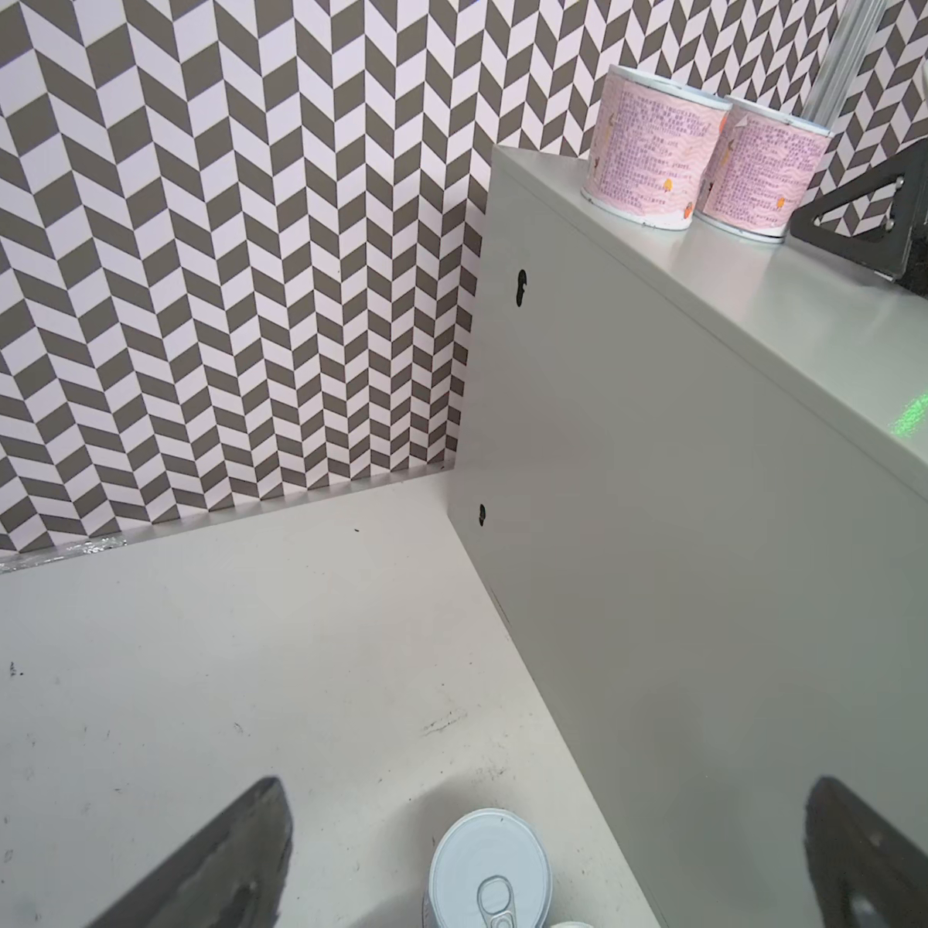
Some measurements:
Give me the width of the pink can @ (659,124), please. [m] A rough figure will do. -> Close to 0.07 metres.
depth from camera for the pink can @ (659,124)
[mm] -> The depth is 284 millimetres.
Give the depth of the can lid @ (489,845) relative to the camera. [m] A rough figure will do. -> 0.32 metres, roughly.
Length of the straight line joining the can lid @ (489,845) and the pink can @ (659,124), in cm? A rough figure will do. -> roughly 41 centimetres
